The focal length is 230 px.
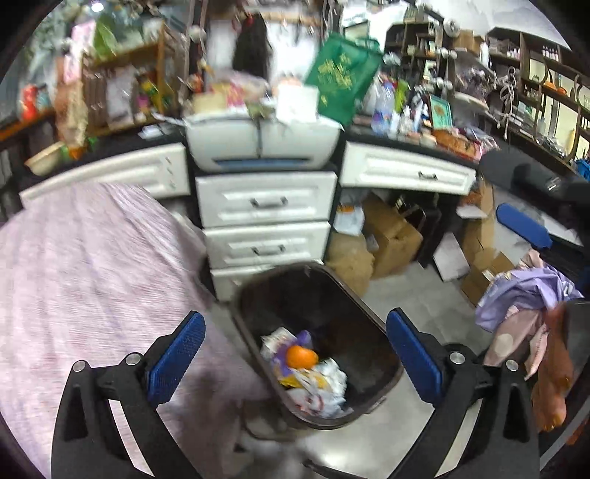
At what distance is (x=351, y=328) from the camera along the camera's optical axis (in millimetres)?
413

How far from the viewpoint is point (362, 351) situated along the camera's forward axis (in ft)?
1.30

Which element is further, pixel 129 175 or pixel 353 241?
pixel 353 241

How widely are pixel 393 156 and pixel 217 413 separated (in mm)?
809

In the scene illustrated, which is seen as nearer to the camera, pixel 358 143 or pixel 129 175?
pixel 129 175

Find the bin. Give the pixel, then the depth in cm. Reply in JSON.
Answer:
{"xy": [372, 324], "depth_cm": 35.5}

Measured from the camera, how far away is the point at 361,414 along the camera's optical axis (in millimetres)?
227

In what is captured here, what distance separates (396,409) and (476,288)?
860mm

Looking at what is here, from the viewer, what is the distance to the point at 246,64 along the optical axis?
641mm

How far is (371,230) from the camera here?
3.580ft

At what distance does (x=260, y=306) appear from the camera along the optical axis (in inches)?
17.57

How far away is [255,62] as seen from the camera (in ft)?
2.10

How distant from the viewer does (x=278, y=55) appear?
2.248ft

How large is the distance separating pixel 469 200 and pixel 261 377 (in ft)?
4.87

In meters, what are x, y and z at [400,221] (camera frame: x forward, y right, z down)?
(0.975, 0.490, -0.122)

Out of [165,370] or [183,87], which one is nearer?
[165,370]

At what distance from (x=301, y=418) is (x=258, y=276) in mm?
262

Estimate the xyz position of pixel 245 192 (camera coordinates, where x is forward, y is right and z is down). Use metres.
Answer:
(0.644, -0.149, -0.162)
